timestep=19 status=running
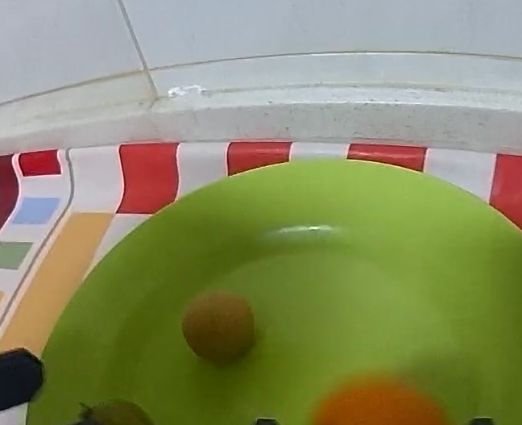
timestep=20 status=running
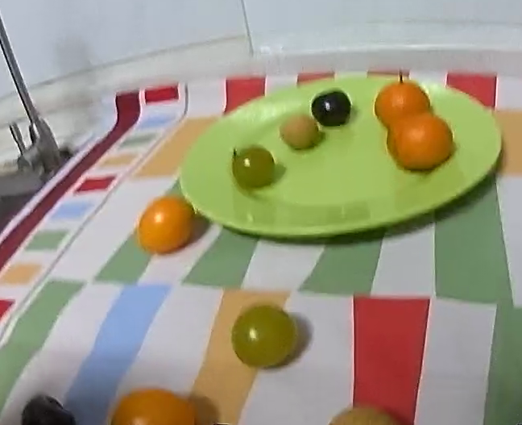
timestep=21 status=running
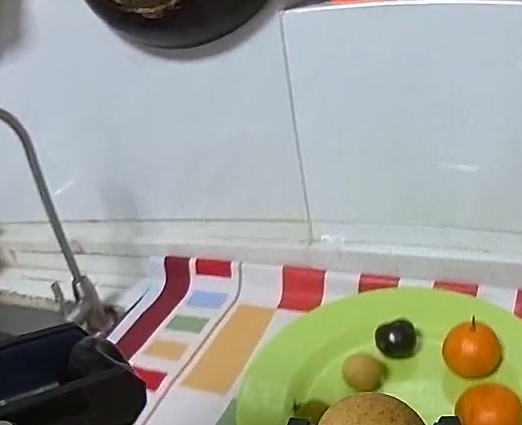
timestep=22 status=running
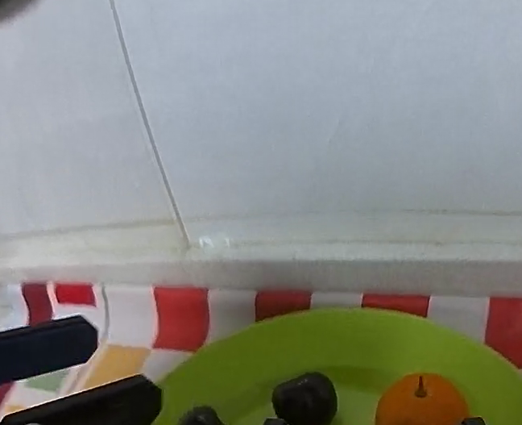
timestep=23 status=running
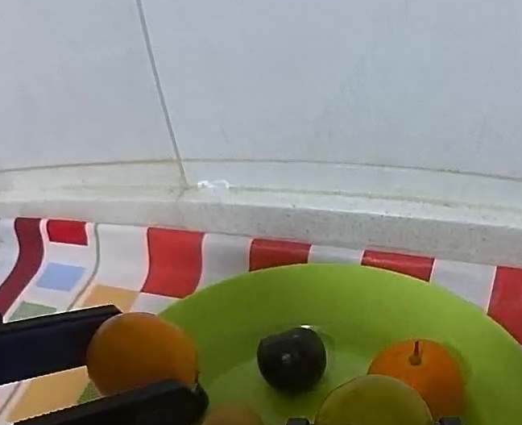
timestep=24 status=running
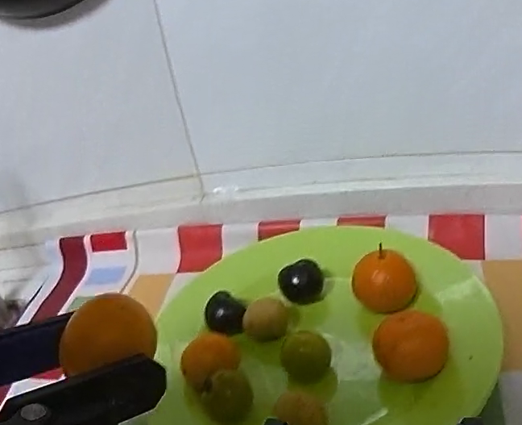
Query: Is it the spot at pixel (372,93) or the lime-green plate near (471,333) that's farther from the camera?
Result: I think the spot at pixel (372,93).
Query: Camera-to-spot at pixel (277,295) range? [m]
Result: 0.337 m from the camera.
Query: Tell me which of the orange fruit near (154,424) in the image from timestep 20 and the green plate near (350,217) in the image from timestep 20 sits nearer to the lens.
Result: Looks like the orange fruit.
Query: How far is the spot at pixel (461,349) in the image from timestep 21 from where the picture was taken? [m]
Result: 0.298 m, roughly.
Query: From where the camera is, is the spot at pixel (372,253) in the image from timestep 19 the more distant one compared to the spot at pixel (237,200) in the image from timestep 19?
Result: no
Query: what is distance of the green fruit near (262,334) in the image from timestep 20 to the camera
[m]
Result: Maybe 0.204 m.
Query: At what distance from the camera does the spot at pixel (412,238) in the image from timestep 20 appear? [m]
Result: 0.259 m.
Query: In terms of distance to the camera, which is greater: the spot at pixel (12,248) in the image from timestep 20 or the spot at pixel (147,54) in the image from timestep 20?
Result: My answer is the spot at pixel (147,54) in the image from timestep 20.
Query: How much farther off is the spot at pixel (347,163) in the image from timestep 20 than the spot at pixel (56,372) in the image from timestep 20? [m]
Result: It's 0.089 m deeper.
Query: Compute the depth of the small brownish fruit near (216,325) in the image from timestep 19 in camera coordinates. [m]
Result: Looks like 0.179 m.
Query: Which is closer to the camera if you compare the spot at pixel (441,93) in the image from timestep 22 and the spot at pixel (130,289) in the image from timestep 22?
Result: That's the spot at pixel (441,93) in the image from timestep 22.
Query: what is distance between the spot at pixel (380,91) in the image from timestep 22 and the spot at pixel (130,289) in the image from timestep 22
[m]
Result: About 0.207 m, straight-line.
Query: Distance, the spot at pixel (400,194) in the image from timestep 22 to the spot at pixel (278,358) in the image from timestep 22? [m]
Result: The distance is about 0.107 m.
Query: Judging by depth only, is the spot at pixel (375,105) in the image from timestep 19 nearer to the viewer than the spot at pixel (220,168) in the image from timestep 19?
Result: yes
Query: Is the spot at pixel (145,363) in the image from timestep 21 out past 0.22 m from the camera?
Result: yes
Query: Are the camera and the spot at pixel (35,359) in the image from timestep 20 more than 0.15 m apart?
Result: yes
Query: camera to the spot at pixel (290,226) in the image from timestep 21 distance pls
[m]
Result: The spot at pixel (290,226) in the image from timestep 21 sits about 0.453 m away.
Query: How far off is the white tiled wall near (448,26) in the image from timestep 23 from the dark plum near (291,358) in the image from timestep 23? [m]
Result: About 0.159 m.
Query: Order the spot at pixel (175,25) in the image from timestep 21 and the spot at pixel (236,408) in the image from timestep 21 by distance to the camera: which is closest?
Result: The spot at pixel (236,408) in the image from timestep 21 sits closer.
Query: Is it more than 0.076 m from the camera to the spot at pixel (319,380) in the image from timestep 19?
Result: yes
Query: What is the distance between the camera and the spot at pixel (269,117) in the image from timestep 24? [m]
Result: Roughly 0.377 m.
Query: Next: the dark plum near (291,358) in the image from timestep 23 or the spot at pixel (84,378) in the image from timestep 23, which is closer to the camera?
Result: The dark plum near (291,358) in the image from timestep 23.
